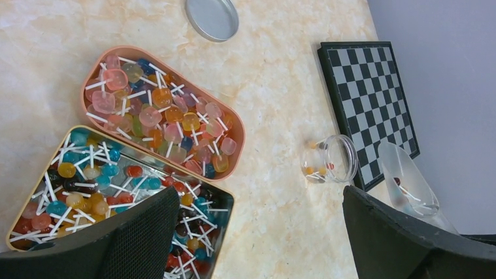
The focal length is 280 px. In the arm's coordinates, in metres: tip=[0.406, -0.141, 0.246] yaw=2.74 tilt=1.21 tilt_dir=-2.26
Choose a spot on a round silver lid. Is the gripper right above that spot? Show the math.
Round silver lid: pixel (212, 16)
Spot straight below the gripper: (141, 211)
Error right in the picture ~ 0.067 m
Error up in the picture ~ 0.290 m
Picture right, in the arm's axes = (cos(yaw), sin(yaw)) = (cos(2.74), sin(2.74)) = (-0.920, 0.391)
Picture up, in the arm's axes = (-sin(yaw), cos(yaw)) = (-0.391, -0.920)
Move = error right * picture right + error up * picture up = 0.067 * (-0.920, 0.391) + 0.290 * (-0.391, -0.920) = (-0.175, -0.241) m
New position = tip + move = (0.406, -0.141) + (-0.175, -0.241) = (0.231, -0.382) m
Length of the move = sqrt((-0.175)**2 + (-0.241)**2) = 0.298 m
Lined up (within 0.02 m)? 0.298 >= 0.02, so no
